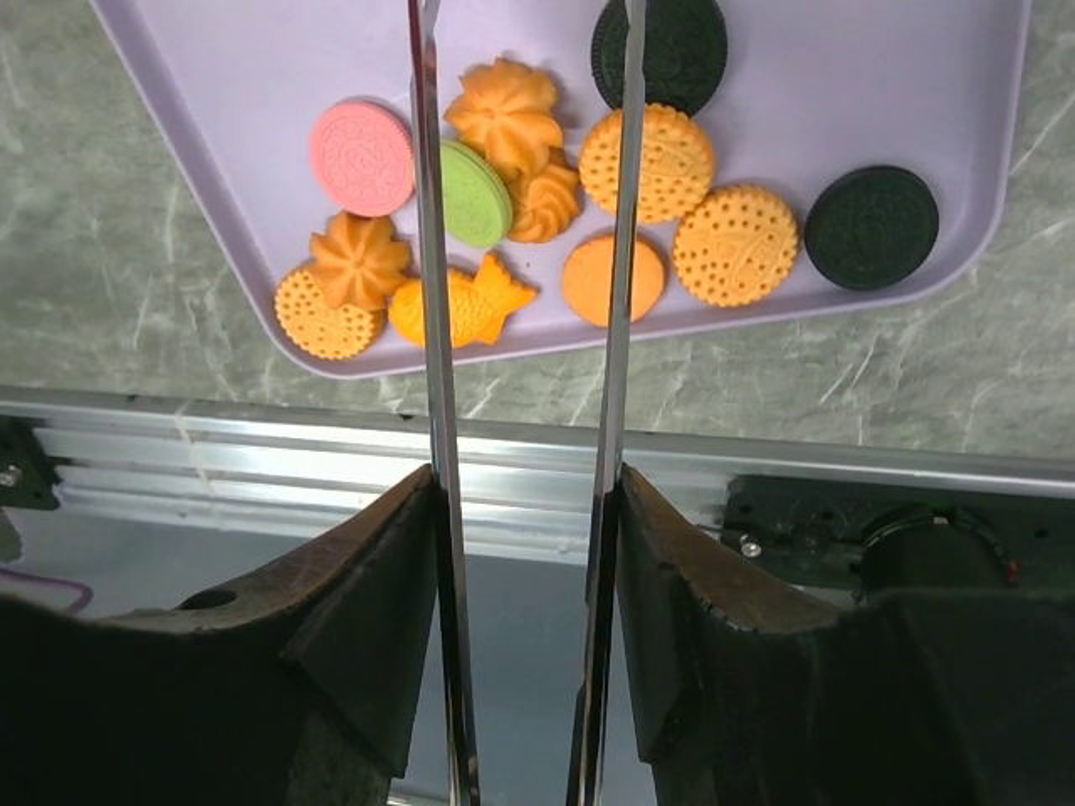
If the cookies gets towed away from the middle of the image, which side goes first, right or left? Right.
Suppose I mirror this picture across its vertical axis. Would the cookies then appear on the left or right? Left.
